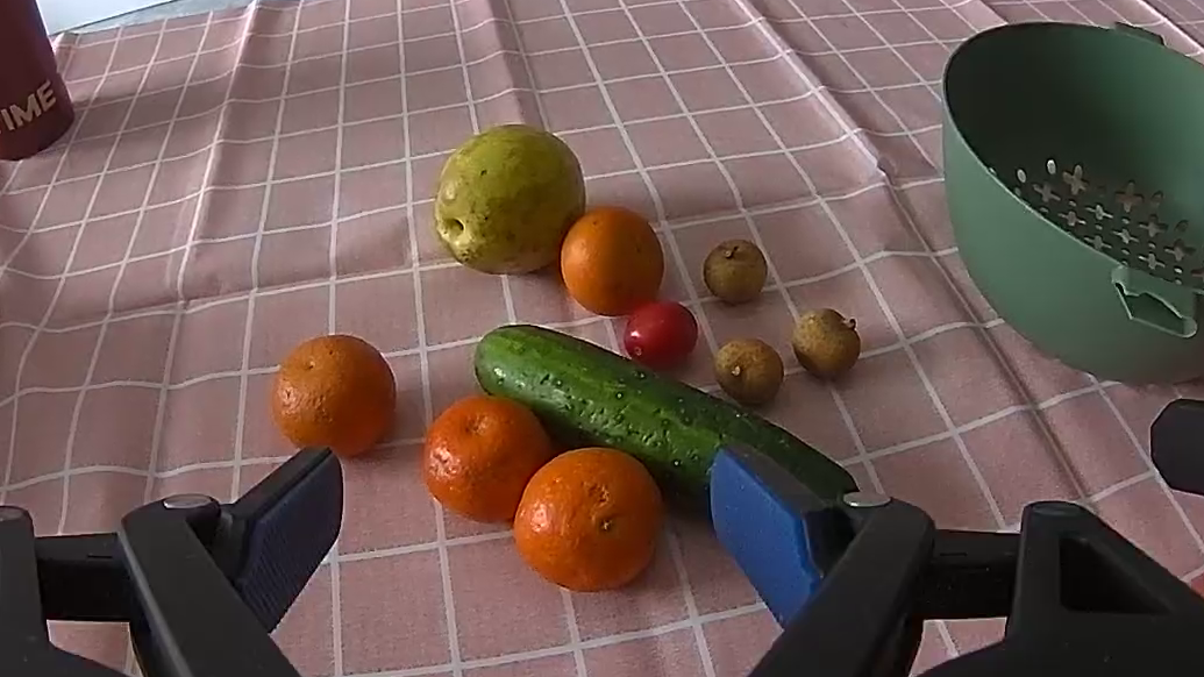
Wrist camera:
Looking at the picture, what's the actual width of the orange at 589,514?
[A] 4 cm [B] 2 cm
A
